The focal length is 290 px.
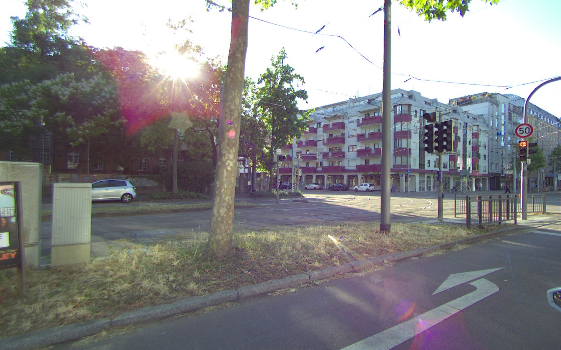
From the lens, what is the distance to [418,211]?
561 inches

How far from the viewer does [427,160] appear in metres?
54.4

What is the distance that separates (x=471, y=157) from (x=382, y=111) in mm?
70460

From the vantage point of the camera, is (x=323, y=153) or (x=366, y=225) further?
(x=323, y=153)

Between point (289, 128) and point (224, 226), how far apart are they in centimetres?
1779

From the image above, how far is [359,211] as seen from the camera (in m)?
14.2

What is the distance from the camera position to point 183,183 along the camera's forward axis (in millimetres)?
27093

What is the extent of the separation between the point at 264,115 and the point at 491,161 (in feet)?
228

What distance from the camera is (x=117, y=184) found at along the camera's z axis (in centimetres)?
1944

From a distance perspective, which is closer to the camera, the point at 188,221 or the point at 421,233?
the point at 421,233

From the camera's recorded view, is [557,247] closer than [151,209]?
Yes

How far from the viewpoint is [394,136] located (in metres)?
49.1

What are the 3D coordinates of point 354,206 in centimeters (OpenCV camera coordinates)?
(411, 165, 1644)

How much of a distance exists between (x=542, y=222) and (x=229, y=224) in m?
11.1

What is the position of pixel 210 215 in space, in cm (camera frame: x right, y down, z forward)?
(-112, 58, 449)

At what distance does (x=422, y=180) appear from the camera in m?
53.3

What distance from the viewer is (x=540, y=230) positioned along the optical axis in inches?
339

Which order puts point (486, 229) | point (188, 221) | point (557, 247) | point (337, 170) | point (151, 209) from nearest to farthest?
1. point (557, 247)
2. point (486, 229)
3. point (188, 221)
4. point (151, 209)
5. point (337, 170)

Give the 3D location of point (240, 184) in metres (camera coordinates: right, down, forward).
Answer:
(-4.47, 0.77, 30.86)

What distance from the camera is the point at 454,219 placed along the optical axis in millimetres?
10137

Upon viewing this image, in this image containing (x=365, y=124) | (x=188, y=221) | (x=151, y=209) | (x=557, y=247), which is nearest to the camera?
(x=557, y=247)

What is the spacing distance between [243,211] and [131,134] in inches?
948

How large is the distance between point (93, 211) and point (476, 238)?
43.2 feet
